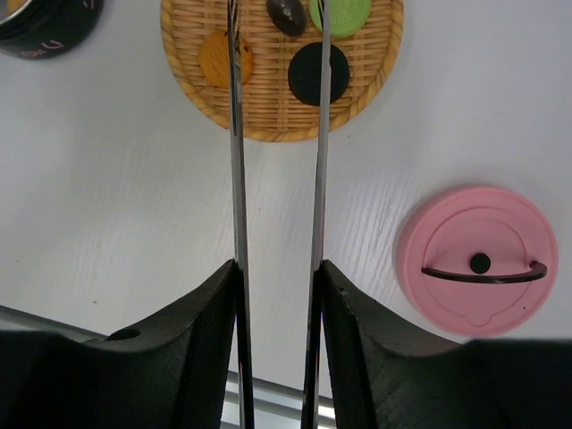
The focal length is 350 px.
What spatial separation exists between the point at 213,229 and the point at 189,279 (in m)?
0.049

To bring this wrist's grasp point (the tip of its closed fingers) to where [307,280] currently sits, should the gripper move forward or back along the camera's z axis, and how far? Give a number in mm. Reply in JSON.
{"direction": "forward", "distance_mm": 149}

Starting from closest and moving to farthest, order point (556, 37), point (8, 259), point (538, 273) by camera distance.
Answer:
1. point (538, 273)
2. point (556, 37)
3. point (8, 259)

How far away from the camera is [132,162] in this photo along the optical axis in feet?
0.954

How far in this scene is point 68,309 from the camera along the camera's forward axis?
0.307 m

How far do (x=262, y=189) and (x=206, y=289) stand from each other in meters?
0.186

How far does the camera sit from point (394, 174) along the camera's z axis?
11.23 inches

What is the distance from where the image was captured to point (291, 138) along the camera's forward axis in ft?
0.862

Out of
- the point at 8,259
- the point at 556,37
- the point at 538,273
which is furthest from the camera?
the point at 8,259

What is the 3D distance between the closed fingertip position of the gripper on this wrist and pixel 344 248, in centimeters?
15.4

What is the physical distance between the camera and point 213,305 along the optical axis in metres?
0.096

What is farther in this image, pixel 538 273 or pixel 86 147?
pixel 86 147

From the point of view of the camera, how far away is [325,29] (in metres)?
0.255

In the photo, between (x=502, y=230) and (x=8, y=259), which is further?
(x=8, y=259)

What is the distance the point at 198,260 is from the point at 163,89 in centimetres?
14.4

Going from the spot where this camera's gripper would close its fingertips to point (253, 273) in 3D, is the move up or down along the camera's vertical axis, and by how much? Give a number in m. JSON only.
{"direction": "down", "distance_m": 0.028}

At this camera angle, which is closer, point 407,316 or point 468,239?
point 468,239

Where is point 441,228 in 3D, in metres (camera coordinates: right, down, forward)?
(0.121, 0.008, 0.271)

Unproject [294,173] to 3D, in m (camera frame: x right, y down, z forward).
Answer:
(0.007, -0.036, 0.288)

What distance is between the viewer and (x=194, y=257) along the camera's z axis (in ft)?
0.979

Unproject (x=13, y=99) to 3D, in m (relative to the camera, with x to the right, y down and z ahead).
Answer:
(-0.226, -0.098, 0.287)

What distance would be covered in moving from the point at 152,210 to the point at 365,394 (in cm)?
26.7

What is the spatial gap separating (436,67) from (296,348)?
0.259 meters

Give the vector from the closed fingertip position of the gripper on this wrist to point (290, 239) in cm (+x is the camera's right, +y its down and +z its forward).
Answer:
(0.7, -0.1, 14.5)

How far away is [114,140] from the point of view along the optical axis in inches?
11.38

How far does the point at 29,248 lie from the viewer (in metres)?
0.302

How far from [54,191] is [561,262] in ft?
1.415
